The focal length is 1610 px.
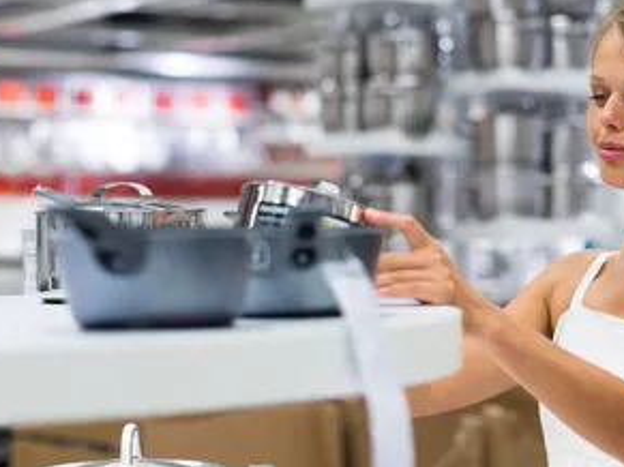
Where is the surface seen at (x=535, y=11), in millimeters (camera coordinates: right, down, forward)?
(830, -826, 5950)

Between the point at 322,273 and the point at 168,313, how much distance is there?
0.48 ft

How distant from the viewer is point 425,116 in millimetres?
6043

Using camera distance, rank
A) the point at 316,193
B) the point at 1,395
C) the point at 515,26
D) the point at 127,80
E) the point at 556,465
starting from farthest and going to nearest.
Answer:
the point at 127,80 → the point at 515,26 → the point at 556,465 → the point at 316,193 → the point at 1,395

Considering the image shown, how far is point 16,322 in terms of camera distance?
4.40ft

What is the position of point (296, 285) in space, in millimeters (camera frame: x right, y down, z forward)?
(-12, 43, 1307)

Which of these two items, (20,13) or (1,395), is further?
(20,13)

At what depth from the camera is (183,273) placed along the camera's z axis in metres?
1.20

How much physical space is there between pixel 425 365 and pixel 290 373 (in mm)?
165

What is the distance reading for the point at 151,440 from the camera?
15.4 ft

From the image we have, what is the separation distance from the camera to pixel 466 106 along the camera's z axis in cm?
645

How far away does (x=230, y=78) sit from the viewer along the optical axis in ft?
58.5

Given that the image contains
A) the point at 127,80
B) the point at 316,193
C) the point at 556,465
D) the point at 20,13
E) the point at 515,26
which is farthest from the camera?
the point at 127,80

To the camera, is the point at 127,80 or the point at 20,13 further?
the point at 127,80

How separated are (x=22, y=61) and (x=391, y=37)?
35.9ft

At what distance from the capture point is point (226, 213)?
1766 mm

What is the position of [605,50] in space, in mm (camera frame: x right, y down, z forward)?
(421, -263, 2291)

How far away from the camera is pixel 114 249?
1193 millimetres

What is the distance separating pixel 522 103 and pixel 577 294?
12.7 ft

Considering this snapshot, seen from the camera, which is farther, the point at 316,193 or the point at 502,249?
the point at 502,249

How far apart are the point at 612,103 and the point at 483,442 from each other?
256 cm

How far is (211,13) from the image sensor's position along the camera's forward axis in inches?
573

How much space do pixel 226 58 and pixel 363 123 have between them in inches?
460
